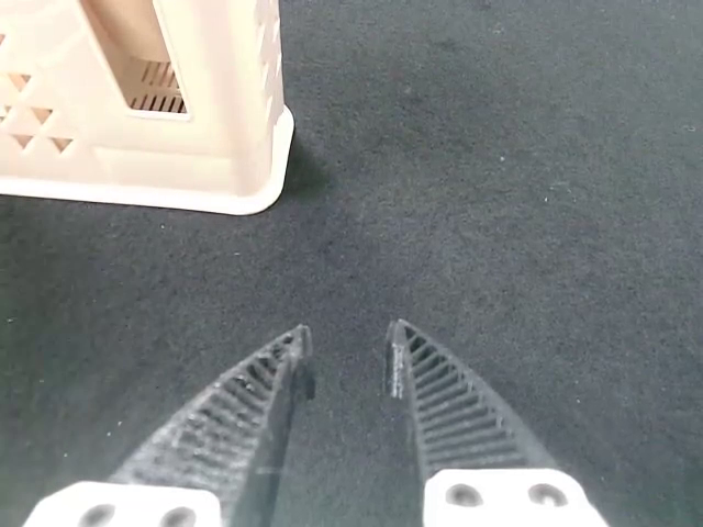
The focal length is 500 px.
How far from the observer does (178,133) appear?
198 mm

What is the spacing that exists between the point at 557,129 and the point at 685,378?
12.4cm

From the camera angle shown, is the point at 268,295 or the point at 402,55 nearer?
the point at 268,295

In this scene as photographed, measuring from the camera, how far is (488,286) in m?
0.21

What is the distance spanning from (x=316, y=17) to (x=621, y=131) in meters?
0.17

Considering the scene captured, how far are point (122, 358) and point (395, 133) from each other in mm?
155

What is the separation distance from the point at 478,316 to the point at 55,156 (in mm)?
189

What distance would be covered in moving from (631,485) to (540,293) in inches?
2.94

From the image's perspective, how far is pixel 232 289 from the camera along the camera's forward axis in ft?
0.67

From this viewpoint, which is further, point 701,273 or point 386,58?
point 386,58

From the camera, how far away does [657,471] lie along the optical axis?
177mm

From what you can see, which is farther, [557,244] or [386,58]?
[386,58]

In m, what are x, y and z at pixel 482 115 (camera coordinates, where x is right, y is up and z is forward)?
(0.068, 0.069, 0.246)

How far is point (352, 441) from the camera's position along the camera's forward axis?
179 millimetres

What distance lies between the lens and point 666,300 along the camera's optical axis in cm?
20.6

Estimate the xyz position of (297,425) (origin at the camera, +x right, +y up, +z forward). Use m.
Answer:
(-0.017, -0.062, 0.182)

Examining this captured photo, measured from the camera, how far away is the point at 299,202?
222mm

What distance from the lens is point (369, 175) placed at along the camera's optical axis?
229 millimetres

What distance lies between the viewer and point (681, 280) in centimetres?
20.9

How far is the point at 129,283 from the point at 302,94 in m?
0.12

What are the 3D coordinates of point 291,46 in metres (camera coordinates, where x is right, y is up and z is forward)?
(-0.028, 0.110, 0.264)
